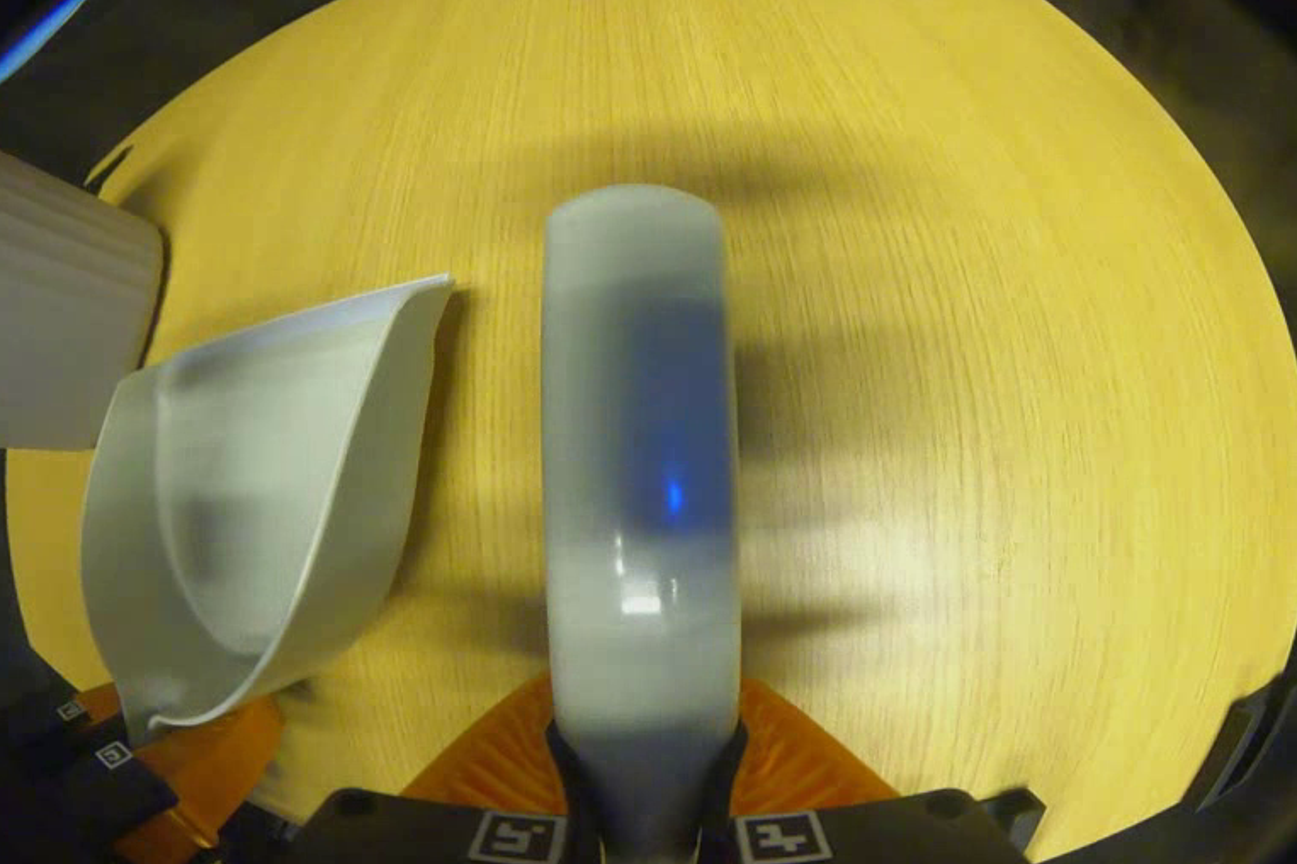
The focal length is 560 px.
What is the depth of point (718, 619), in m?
0.096
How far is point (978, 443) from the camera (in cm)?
14.4
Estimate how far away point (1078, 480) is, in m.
0.137
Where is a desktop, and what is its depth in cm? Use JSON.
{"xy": [991, 346], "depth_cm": 14.1}
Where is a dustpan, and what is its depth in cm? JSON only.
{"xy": [269, 499], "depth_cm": 19.1}
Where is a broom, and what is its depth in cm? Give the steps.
Pixel: (638, 465)
Edge pixels: (547, 622), (741, 614)
Size in the image = sqrt((741 - 547)^2 + (622 - 614)^2) = 194 px
Actual size ≈ 3.5 cm
Depth = focal length * actual size / size in the image = 560 * 3.5 / 194 = 10.1 cm
